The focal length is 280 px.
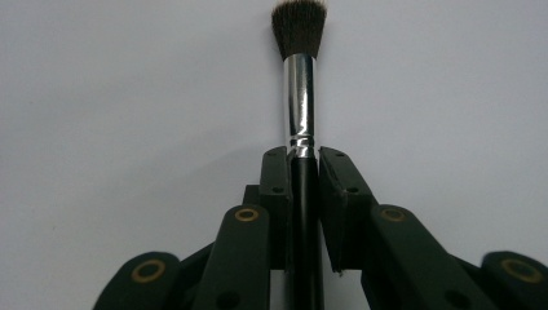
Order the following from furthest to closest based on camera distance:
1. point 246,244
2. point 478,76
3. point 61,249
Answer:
point 478,76 → point 61,249 → point 246,244

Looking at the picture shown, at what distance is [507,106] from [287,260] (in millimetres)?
124

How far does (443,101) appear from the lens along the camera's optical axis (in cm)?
12.7

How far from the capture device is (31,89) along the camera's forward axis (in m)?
0.124

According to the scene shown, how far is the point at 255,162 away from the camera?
0.378 ft

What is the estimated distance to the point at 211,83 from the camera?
12.7cm

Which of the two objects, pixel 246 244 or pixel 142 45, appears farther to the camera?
pixel 142 45

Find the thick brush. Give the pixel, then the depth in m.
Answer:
(300,84), 0.102 m

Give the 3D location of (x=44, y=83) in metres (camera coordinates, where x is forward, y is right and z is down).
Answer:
(0.125, -0.104, -0.032)

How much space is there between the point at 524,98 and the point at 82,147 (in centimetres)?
19.7

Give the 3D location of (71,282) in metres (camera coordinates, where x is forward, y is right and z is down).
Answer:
(0.099, -0.072, 0.045)

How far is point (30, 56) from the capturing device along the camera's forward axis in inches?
5.12

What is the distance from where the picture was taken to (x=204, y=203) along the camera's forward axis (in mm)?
109

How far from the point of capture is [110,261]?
10.1 cm

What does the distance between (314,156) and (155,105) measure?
75 mm

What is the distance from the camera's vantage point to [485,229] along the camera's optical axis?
4.26 inches

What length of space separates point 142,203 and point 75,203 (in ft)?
0.086

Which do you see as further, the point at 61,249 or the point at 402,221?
the point at 61,249
